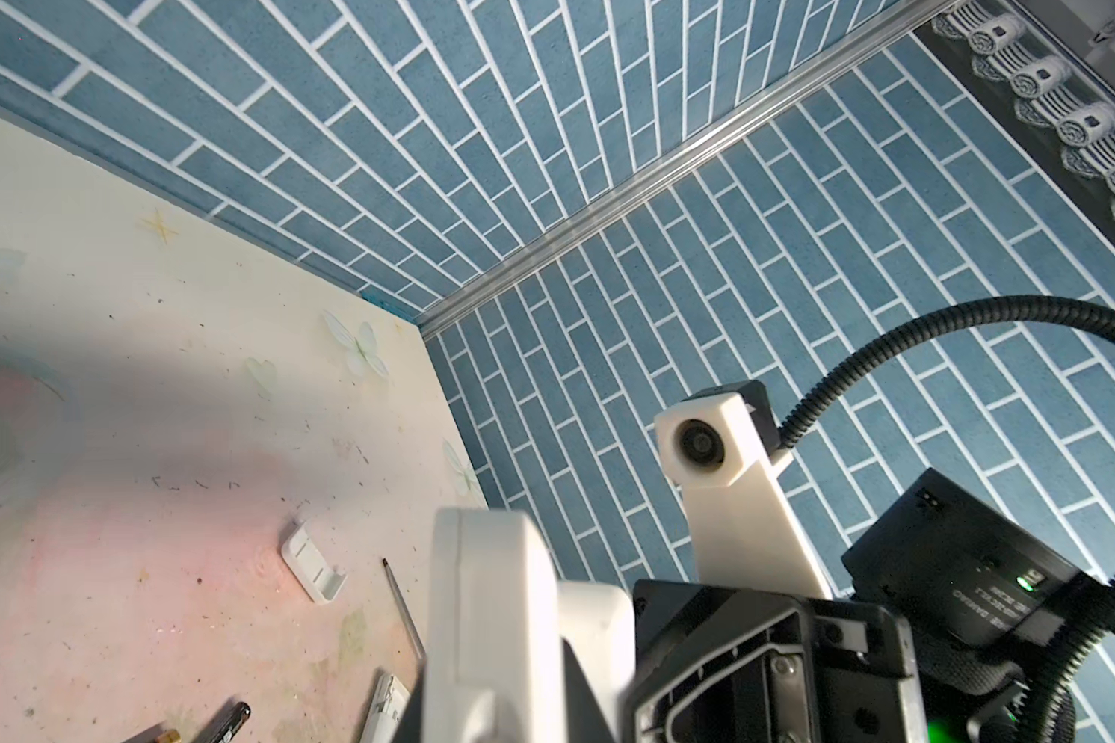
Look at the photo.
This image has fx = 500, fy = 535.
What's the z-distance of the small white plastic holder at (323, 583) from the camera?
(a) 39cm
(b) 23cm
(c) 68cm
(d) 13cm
(a) 39cm
